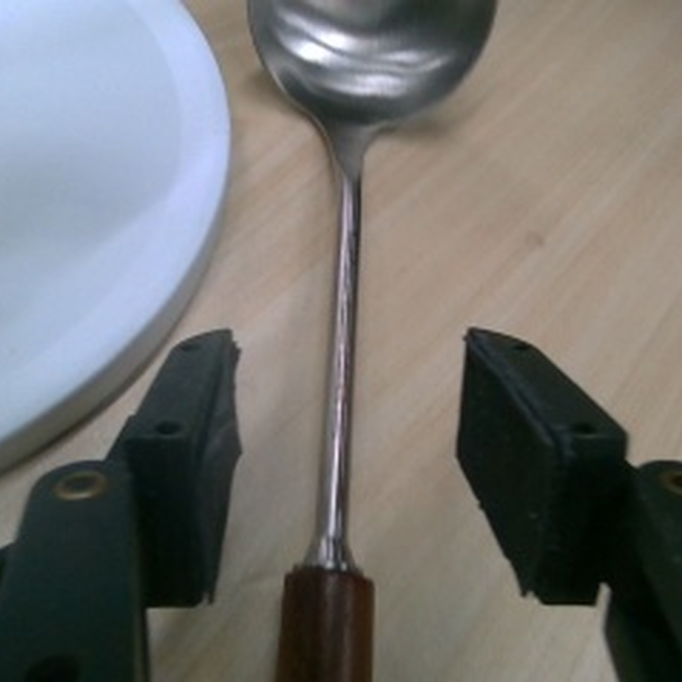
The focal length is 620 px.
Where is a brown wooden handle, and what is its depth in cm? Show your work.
Location: (325, 646)
Edges: (281, 623), (369, 626)
Size in the image = √((369 - 281)² + (626 - 623)²) = 88 px
Real size ≈ 1.6 cm
Distance from the camera = focal length × real size / size in the image = 620 × 1.6 / 88 = 11.3 cm
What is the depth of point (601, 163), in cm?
20.4
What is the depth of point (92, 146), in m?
0.152
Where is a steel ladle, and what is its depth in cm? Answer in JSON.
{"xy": [367, 58], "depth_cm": 17.2}
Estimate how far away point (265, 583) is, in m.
0.122
